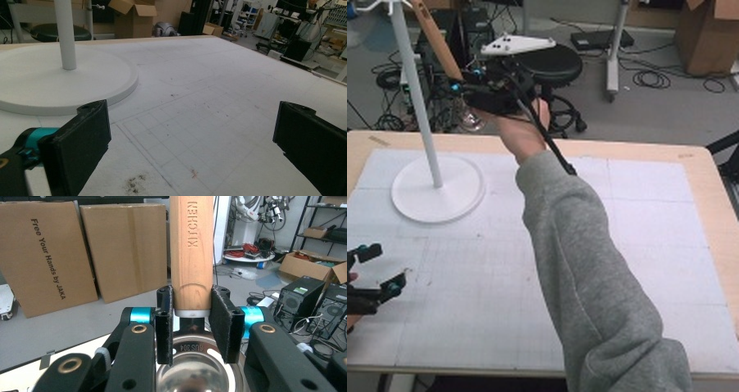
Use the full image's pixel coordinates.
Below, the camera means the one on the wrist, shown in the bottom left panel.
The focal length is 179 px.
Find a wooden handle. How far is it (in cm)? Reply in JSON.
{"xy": [191, 248], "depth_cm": 9.9}
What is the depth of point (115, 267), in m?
1.684
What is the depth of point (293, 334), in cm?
140.4
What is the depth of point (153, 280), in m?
1.986
